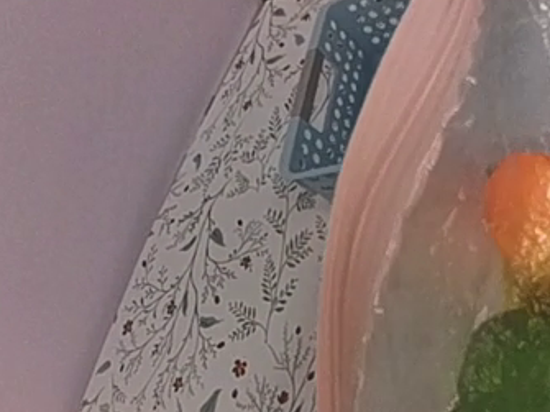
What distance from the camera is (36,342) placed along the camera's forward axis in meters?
0.594

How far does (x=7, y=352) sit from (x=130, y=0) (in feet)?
1.468

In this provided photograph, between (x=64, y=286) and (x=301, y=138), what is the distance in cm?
34.5

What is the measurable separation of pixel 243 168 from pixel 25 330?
31.0cm

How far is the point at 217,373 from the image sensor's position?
0.502 meters

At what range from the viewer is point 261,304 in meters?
0.507

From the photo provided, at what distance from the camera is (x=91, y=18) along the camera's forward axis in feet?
2.078

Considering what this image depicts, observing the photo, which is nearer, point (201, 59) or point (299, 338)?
point (299, 338)

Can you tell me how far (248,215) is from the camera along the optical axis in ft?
1.897

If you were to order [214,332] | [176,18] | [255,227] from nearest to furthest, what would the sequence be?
[214,332] < [255,227] < [176,18]

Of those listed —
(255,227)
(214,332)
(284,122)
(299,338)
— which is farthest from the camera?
(284,122)

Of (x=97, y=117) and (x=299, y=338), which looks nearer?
(x=299, y=338)

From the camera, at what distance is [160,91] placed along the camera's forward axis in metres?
0.709

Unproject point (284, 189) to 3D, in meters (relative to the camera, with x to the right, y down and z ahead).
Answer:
(0.010, -0.016, 0.561)

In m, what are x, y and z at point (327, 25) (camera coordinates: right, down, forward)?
(0.048, -0.174, 0.520)

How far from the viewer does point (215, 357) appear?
512 mm

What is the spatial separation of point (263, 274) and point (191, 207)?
16.8 cm

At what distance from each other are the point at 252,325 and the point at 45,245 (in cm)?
27.2

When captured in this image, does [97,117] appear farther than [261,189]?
Yes

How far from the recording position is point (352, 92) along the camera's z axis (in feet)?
1.732

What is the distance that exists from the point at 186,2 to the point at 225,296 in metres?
0.420

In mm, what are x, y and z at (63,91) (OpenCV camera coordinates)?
(-246, -136, 614)

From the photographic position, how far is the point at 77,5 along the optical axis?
62.0 centimetres
